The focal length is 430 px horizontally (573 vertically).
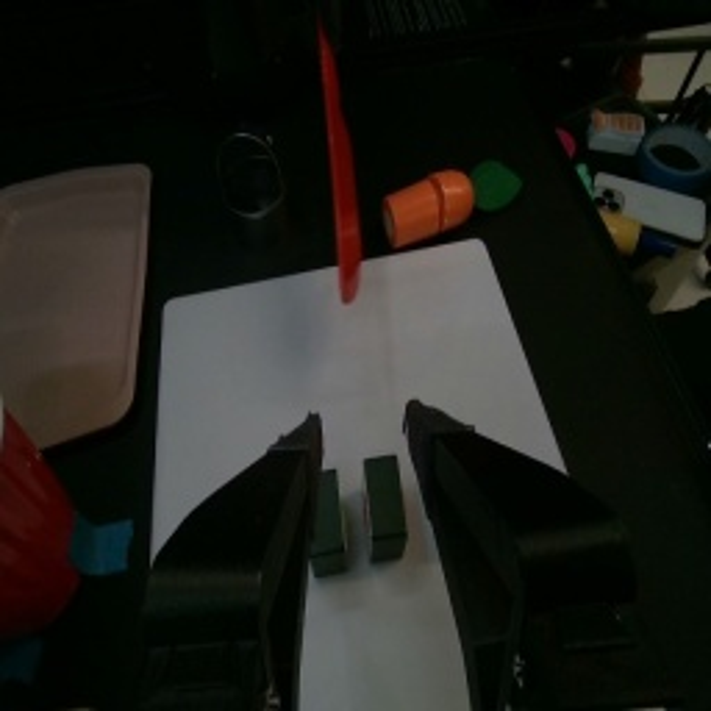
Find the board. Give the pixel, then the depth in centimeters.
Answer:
(420, 334), 32.1 centimeters

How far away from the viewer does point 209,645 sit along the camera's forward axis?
6.9 centimetres

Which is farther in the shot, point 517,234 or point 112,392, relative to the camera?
point 517,234

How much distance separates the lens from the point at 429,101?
445 mm

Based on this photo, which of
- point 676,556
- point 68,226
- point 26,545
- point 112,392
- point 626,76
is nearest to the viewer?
point 26,545

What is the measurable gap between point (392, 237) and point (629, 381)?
0.19 meters

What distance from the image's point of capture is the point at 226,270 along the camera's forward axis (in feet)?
1.17

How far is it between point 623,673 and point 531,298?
11.72 inches

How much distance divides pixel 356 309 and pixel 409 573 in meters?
0.15

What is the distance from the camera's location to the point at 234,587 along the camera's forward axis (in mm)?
70

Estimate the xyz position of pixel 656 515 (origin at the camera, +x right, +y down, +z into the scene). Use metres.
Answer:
(0.187, 0.071, 0.263)

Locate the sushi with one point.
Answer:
(387, 501)

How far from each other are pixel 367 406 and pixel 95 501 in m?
0.19

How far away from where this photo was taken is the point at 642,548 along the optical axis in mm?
255

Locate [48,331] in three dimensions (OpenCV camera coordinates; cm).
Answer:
(-24.4, -1.9, 33.7)

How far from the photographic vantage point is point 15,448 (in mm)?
205

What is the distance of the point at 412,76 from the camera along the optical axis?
0.46 metres

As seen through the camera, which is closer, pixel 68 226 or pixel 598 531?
pixel 598 531

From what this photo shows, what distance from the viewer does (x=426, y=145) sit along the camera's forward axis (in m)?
0.41
